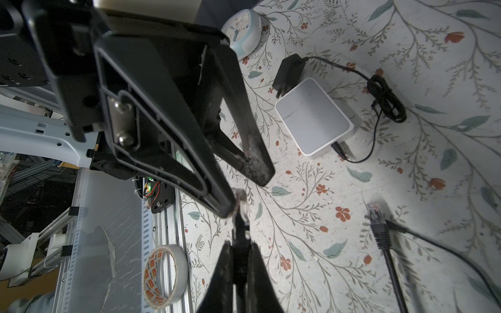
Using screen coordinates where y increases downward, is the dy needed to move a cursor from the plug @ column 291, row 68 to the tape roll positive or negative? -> positive
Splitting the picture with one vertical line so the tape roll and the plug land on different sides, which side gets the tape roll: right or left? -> left
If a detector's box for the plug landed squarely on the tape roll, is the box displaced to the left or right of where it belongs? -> left
